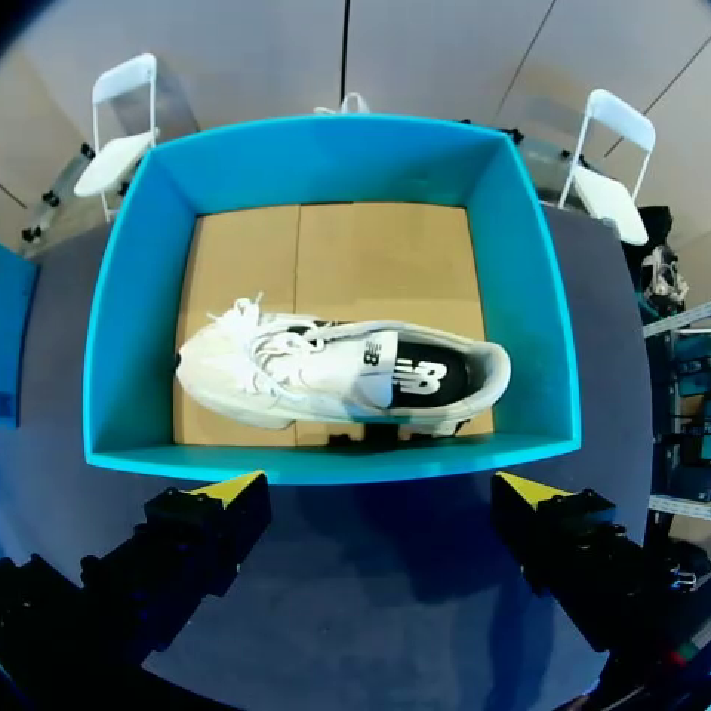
In image terms, the vertical direction the box at pixel <305, 159> must move to reach the white sneaker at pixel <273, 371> is down.
In this shot, the vertical image direction of the tongue with respect to the box at pixel <305, 159> is down.
